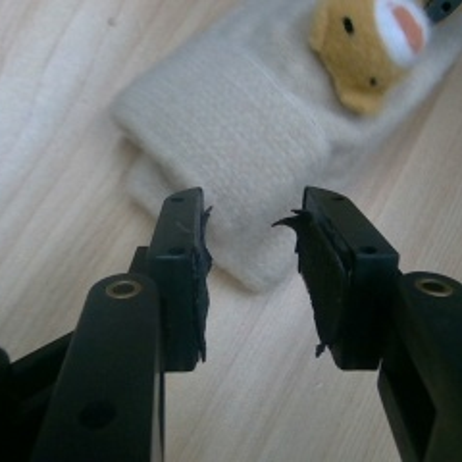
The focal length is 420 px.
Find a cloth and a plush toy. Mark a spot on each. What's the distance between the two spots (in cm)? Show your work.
Cloth: at (241, 126), depth ≈ 16.4 cm
Plush toy: at (368, 33), depth ≈ 16.1 cm
Offset across the image ≈ 6.1 cm
Depth offset = 16.4 - 16.1 = 0.3 cm
Distance = √(offset across the image² + depth offset²) = √(6.1² + 0.3²) = 6.1 cm
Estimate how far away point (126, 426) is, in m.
0.049
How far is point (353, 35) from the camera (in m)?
0.163
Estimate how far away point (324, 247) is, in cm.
9.0
